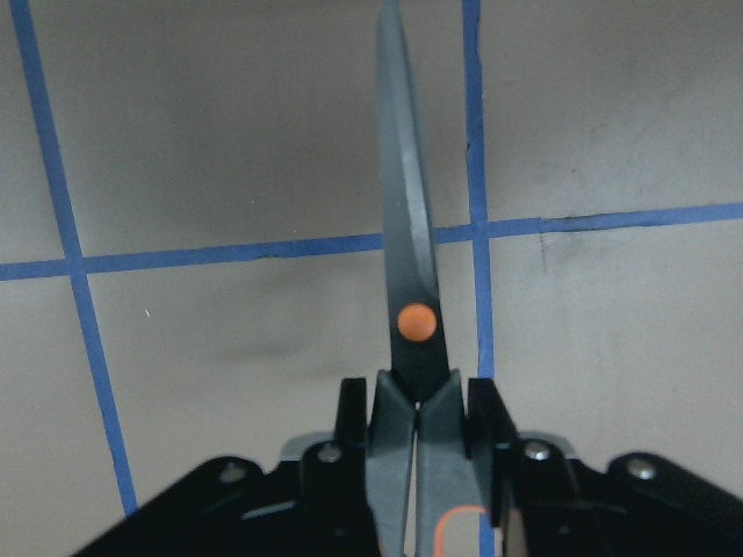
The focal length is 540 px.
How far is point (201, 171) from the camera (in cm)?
29.3
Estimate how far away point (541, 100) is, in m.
0.296
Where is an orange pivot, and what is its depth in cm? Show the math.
Position in the image: (416, 324)
Endpoints: (397, 322), (437, 322)
Apparent size = 437 - 397 = 40 px
Actual size ≈ 1.0 cm
Depth = focal length × actual size / apparent size = 540 × 1.0 / 40 = 13.5 cm
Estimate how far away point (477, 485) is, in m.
0.142
